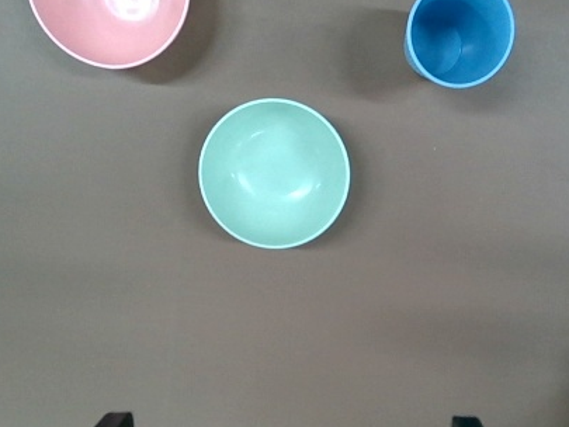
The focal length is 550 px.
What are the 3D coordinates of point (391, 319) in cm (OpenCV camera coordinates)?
(11.4, 11.3, 56.7)

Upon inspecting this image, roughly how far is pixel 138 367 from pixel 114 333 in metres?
0.045

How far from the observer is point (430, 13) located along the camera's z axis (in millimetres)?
487

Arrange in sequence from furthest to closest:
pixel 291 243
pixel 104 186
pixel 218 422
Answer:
pixel 218 422
pixel 104 186
pixel 291 243

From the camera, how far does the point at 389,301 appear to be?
56.2cm

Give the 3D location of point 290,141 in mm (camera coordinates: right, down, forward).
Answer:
(6, -69, 527)

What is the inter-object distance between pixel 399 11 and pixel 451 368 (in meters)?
0.372

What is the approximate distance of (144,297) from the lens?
0.578m

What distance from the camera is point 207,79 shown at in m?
0.532

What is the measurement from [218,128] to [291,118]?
6.8 centimetres

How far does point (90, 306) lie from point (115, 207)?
4.39 inches

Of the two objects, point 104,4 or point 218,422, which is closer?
point 104,4

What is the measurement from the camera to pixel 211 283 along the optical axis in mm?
571

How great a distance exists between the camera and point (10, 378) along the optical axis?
0.605 metres

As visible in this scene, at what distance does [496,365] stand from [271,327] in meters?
0.248

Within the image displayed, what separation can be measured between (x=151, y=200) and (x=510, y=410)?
45.1 centimetres

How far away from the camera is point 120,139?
54.7cm

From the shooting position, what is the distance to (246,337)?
580 millimetres

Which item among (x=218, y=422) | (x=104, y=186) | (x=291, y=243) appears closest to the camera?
(x=291, y=243)

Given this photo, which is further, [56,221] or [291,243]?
[56,221]

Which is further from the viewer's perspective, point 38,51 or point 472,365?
point 472,365

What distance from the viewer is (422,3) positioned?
0.434 meters

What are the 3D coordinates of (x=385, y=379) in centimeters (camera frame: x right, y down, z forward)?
(11.1, 18.2, 58.0)
